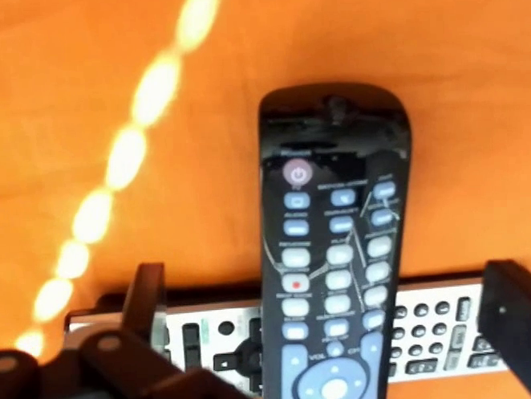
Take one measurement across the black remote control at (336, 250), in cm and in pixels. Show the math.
Real size ≈ 4.5 cm
Endpoints: (263, 252), (399, 250)
Apparent size = √((399 - 263)² + (252 - 250)²) = 136 px
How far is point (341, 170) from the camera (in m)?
0.175
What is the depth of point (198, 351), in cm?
23.0
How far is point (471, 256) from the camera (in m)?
0.231
